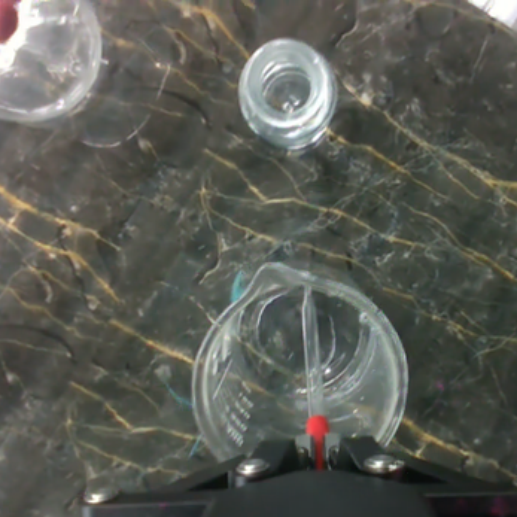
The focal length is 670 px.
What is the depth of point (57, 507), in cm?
37.9
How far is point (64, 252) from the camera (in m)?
0.37
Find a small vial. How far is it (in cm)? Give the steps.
Position in the image: (286, 82)
Edges: (265, 138), (311, 47)
Size in the image = √((311 - 265)² + (138 - 47)²) = 102 px
True size ≈ 4.6 cm
Distance from the camera = focal length · true size / size in the image = 670 · 4.6 / 102 = 30.2 cm
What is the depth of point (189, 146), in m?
0.36
